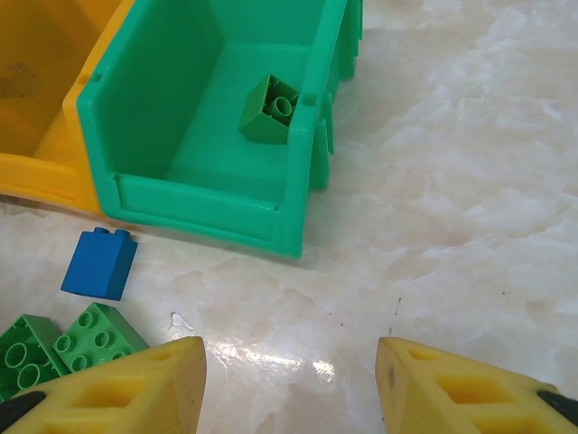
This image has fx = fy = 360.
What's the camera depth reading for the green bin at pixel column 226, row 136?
~9.8 inches
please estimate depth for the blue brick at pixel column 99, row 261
~8.4 inches
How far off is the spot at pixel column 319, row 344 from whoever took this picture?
~7.4 inches
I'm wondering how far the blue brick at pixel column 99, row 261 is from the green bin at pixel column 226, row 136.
~4.5 inches
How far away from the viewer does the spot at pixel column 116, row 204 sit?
~7.8 inches
